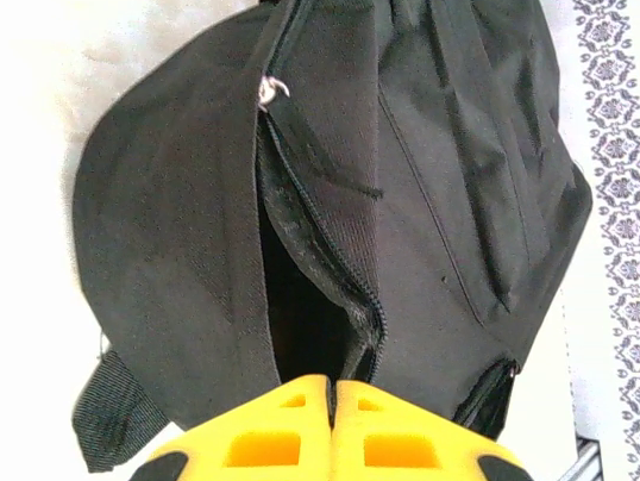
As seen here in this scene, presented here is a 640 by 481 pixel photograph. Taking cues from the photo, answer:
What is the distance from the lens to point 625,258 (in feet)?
2.184

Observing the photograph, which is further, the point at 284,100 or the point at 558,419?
the point at 558,419

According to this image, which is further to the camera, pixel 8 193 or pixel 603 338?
pixel 603 338

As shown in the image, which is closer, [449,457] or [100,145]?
[449,457]

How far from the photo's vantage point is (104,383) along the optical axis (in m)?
0.224

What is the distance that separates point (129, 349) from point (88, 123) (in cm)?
11.5

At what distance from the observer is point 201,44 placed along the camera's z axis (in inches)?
8.10

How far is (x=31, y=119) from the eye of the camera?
216 mm

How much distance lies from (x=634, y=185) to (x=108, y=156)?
0.709m

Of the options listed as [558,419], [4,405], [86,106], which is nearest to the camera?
[4,405]

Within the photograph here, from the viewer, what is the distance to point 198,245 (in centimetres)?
15.8

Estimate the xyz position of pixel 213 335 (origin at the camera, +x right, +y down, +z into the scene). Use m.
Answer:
(-0.036, 0.032, 0.158)

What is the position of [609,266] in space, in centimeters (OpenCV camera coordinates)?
(42.9, 3.8, 68.0)

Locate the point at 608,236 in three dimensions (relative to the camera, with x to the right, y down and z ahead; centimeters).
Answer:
(42.8, -0.6, 68.1)

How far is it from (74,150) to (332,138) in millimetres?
142

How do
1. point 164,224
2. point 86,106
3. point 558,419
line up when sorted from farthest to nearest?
point 558,419, point 86,106, point 164,224

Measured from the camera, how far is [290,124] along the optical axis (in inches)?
5.98

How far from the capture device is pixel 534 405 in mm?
552

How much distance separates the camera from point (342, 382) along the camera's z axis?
0.088 m

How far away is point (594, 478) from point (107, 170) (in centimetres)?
76.9

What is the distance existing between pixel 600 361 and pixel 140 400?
0.689m

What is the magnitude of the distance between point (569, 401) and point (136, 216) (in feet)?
2.120

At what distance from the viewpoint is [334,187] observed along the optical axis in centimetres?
15.0
